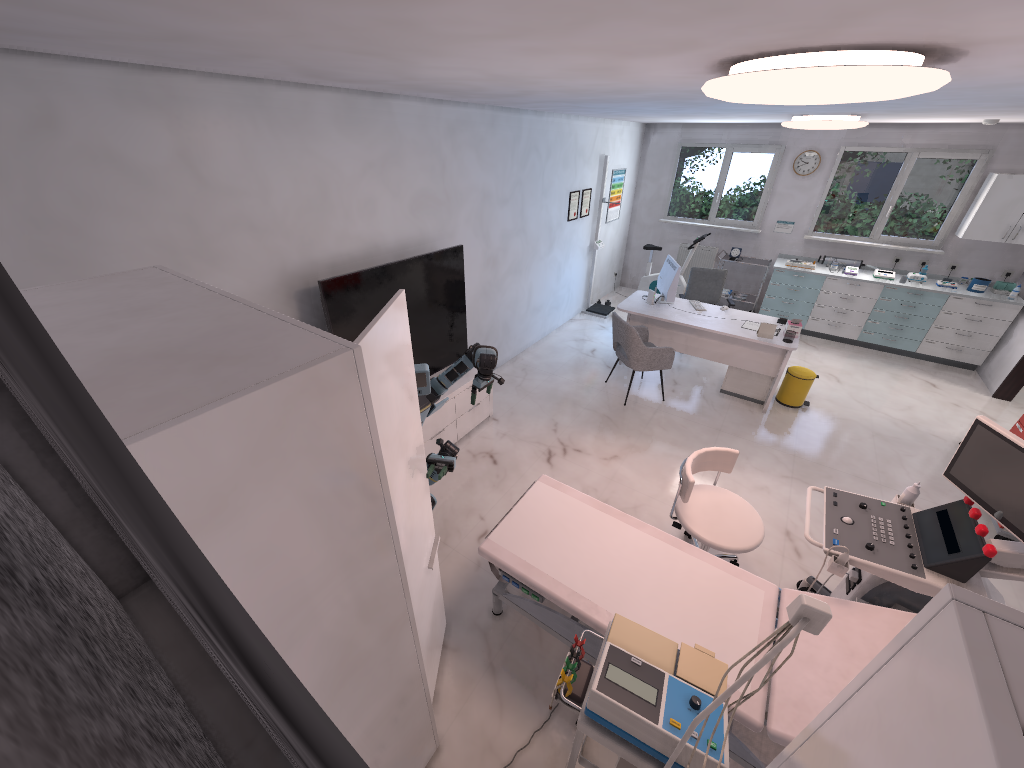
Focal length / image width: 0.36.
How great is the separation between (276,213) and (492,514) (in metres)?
2.313

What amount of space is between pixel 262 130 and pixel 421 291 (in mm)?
1268

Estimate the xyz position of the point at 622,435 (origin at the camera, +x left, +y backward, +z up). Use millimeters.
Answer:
(-1015, -3686, -473)

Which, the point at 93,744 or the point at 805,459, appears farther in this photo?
the point at 805,459

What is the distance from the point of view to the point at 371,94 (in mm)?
2467

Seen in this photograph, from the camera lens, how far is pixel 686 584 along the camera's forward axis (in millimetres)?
1872

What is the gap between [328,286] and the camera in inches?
93.75

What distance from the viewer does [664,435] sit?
3.698 m

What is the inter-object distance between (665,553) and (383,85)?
9.417 feet

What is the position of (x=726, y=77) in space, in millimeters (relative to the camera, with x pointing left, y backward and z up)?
(-697, -1305, 997)

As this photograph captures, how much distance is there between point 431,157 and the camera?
2990 millimetres

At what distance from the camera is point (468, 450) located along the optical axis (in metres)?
3.471

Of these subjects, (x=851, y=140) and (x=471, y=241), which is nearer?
(x=471, y=241)

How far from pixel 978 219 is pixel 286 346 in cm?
697.3

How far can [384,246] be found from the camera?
2887 millimetres

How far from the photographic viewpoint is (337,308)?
2.475m

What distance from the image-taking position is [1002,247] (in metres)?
4.672

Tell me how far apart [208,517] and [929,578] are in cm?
239.8

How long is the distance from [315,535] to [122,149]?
77.39 inches

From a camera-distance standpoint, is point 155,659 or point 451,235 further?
point 451,235

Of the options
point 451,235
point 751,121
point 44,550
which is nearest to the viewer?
point 44,550

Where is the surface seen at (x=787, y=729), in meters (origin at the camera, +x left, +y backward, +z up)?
(-0.956, -1.392, -1.198)

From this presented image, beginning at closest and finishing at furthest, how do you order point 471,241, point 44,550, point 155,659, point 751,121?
point 44,550, point 155,659, point 471,241, point 751,121
